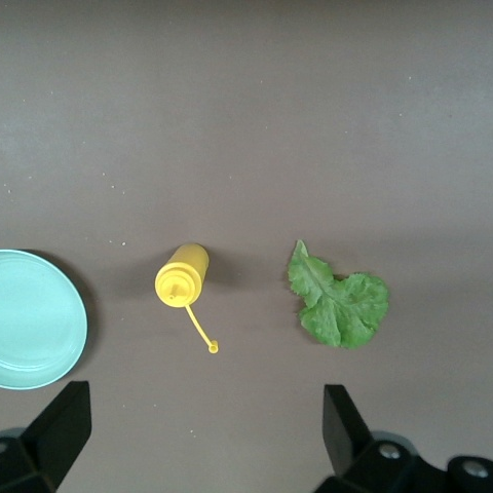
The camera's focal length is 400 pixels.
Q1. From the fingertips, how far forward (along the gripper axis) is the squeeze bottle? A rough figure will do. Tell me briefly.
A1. Approx. 0.23 m.

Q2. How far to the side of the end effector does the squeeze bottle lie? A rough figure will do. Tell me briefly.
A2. It's 0.04 m left.

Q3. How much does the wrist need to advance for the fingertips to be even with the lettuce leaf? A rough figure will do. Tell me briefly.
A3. 0.38 m ahead.

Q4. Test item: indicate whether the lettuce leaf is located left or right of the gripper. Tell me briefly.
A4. Confirmed: right.

